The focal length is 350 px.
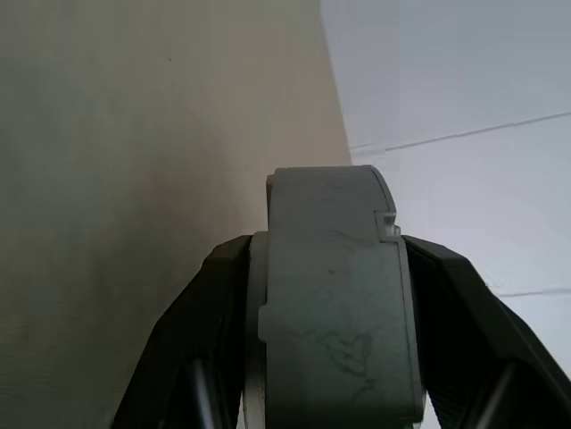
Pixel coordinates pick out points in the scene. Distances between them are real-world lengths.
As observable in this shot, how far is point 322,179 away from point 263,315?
0.130ft

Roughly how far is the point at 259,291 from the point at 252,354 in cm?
1.3

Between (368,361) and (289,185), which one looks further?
(289,185)

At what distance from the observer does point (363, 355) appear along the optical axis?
0.205 feet

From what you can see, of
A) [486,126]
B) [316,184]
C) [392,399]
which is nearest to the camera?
[392,399]

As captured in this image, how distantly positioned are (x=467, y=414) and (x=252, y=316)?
0.043 metres

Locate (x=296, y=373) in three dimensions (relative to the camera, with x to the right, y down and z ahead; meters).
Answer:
(0.002, 0.027, 0.061)

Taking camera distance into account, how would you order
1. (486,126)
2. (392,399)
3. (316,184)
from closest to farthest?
1. (392,399)
2. (316,184)
3. (486,126)

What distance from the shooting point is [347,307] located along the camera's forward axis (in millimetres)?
66

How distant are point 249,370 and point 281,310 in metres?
0.016

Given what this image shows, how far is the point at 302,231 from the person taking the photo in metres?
0.077

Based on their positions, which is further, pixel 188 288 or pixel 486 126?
pixel 486 126

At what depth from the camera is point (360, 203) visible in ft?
0.269

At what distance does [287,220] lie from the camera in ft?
0.259

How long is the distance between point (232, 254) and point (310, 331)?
0.026 metres

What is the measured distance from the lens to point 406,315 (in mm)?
66

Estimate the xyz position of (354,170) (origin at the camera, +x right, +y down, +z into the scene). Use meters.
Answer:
(0.018, -0.013, 0.096)

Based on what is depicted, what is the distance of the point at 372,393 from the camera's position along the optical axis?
0.199 feet

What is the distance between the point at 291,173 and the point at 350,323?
44mm

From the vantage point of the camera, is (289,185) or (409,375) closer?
(409,375)

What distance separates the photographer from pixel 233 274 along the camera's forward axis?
72mm

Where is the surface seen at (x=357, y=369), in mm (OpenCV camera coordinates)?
(12, 27, 62)

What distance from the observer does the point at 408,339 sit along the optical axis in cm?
6.4
